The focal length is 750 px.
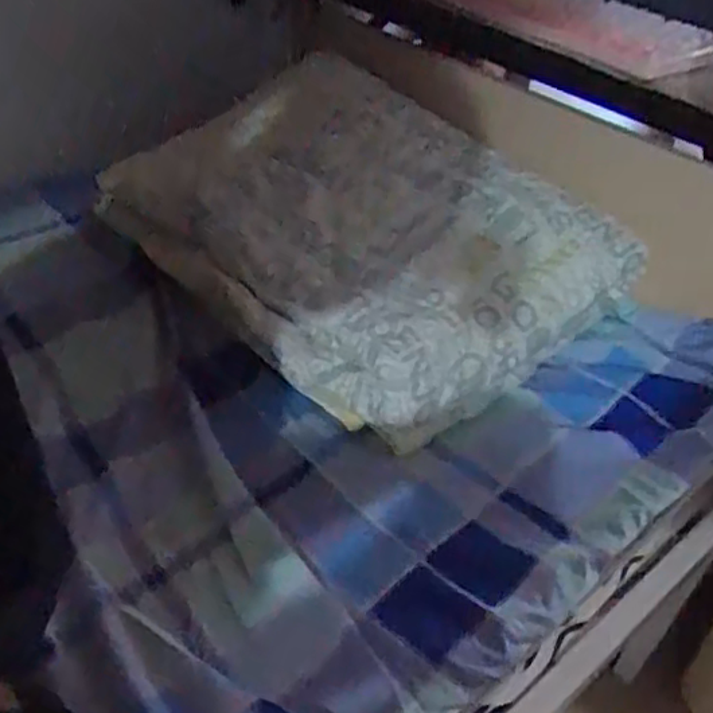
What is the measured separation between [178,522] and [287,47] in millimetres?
520

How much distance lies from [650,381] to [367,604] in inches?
16.27

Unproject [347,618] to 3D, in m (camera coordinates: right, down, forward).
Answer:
(-0.007, 0.196, 0.560)

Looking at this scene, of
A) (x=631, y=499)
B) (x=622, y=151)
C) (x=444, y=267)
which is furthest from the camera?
(x=622, y=151)

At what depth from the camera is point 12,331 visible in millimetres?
705

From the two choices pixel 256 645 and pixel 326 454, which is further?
pixel 326 454

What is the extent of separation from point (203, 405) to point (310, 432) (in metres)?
0.101

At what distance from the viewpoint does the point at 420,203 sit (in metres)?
0.805

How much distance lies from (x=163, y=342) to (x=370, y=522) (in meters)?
0.276

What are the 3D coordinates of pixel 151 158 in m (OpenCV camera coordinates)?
(-0.226, -0.219, 0.824)

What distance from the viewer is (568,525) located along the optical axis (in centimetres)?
62.6

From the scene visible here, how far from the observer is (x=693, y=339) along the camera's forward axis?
794mm

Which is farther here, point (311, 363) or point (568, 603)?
point (311, 363)

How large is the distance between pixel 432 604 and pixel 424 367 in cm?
19.3

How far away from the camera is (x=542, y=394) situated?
759 mm

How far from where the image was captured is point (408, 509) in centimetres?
64.6

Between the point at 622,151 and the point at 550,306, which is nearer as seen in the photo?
the point at 550,306

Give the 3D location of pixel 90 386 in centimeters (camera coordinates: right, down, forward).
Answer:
(-24.6, 2.8, 69.2)

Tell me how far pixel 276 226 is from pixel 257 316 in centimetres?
11.0

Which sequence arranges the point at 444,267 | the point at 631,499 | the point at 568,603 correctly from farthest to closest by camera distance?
the point at 444,267
the point at 631,499
the point at 568,603

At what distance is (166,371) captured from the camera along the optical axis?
71.4cm

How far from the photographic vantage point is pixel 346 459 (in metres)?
0.679

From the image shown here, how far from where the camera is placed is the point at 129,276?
2.591ft
